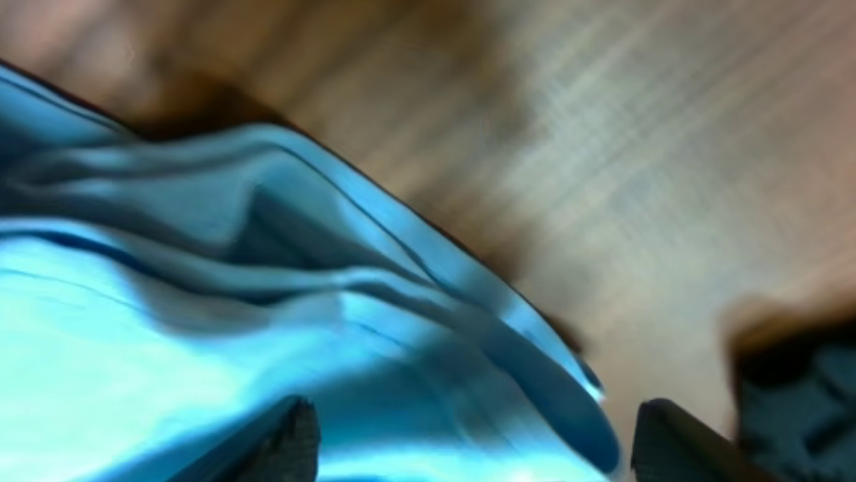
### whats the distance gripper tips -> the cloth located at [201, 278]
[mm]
57

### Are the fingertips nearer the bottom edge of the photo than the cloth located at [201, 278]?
yes

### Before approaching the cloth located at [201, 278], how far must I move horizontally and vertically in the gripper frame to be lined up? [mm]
51 to the left, then 22 up

